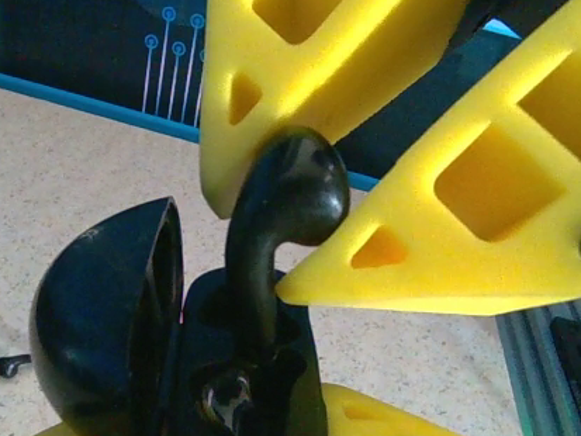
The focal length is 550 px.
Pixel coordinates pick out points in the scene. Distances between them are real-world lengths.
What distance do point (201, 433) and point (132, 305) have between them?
17 millimetres

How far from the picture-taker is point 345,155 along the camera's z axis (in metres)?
0.71

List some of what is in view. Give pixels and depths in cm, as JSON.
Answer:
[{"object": "earbud", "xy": [262, 260], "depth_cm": 6.7}, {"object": "black case", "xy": [241, 415], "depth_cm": 6.8}]

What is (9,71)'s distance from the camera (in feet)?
2.39

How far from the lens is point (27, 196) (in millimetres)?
495

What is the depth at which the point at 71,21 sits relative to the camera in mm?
680

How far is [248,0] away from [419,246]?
0.04m

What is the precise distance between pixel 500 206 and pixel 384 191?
0.01m

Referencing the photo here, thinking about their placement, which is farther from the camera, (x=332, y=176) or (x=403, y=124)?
(x=403, y=124)

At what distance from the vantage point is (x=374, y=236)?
0.07 meters

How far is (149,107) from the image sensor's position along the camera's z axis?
2.367 feet

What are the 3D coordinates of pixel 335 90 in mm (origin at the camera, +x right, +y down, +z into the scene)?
(6, -17, 74)

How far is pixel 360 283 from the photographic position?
65 mm

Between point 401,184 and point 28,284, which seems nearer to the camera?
point 401,184

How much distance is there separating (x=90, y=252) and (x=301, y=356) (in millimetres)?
32

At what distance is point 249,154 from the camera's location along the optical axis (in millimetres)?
69

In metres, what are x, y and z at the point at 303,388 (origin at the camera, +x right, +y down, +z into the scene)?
(0.002, 0.022, 0.071)
